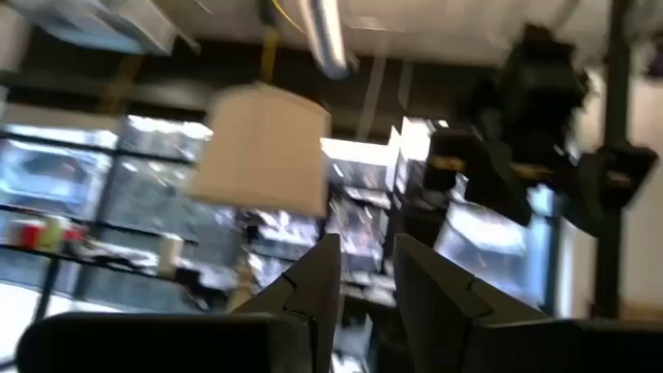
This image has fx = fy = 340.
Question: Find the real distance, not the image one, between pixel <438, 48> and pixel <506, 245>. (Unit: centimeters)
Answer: 204.4

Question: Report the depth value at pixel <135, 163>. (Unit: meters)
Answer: 3.436

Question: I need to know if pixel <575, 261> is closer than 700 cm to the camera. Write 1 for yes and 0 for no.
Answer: 1

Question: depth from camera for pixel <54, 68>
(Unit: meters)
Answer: 3.594

